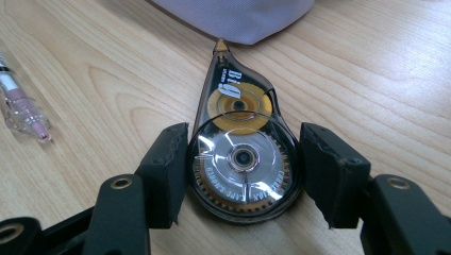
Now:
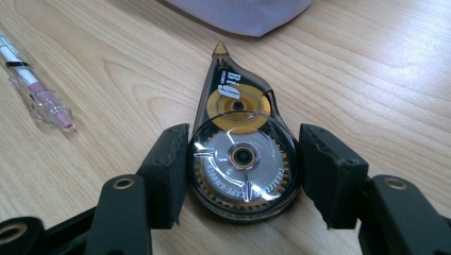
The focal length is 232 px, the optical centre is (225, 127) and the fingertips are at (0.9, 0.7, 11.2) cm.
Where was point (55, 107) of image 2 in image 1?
[32, 117]
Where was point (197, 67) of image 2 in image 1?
[184, 75]
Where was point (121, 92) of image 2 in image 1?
[104, 101]
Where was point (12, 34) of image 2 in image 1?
out of view
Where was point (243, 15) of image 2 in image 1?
[235, 21]
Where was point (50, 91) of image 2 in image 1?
[28, 99]
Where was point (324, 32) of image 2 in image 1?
[323, 40]
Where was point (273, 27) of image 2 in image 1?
[268, 34]
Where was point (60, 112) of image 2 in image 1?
[36, 121]
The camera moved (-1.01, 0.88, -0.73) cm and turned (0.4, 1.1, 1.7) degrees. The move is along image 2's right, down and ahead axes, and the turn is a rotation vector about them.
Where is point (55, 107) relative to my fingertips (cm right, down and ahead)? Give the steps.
Same point in image 1: (32, 117)
Lens distortion: small
With the camera's turn undone = (32, 117) rotated by (-0.4, -1.1, -1.7) degrees = (24, 124)
Shift in x = 24 - 55 = -31 px
Pixels from centre = 24 - 225 = -201 px
Depth = (focal length · move right - pixels from centre · move ahead) / shift = (232 · (-1.01) - (-201) · (-0.73)) / (-31) = (-234.32 - 146.73) / (-31) = -381.05 / (-31) = 12.3 cm
Right of the camera = (x - centre x) · depth / focal length = (55 - 225) · 12.3 / 232 = -9.0 cm
Down from the camera = (y - centre y) · depth / focal length = (107 - 127) · 12.3 / 232 = -1.1 cm
Offset = (right, down, depth) - fingertips = (-9.0, -1.1, 12.3) - (0.9, 0.7, 11.2) = (-9.9, -1.8, 1.1) cm
If I closed now, would that point be between the fingertips? no
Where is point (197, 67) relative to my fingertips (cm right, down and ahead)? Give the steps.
Same point in image 1: (184, 75)
Lens distortion: small
With the camera's turn undone = (184, 75) rotated by (-0.4, -1.1, -1.7) degrees = (178, 78)
Shift in x = 178 - 197 = -19 px
Pixels from centre = 178 - 225 = -47 px
Depth = (focal length · move right - pixels from centre · move ahead) / shift = (232 · (-1.01) - (-47) · (-0.73)) / (-19) = (-234.32 - 34.31) / (-19) = -268.63 / (-19) = 14.1 cm
Right of the camera = (x - centre x) · depth / focal length = (197 - 225) · 14.1 / 232 = -1.7 cm
Down from the camera = (y - centre y) · depth / focal length = (67 - 127) · 14.1 / 232 = -3.6 cm
Offset = (right, down, depth) - fingertips = (-1.7, -3.6, 14.1) - (0.9, 0.7, 11.2) = (-2.6, -4.3, 2.9) cm
If I closed now, would that point be between the fingertips? no
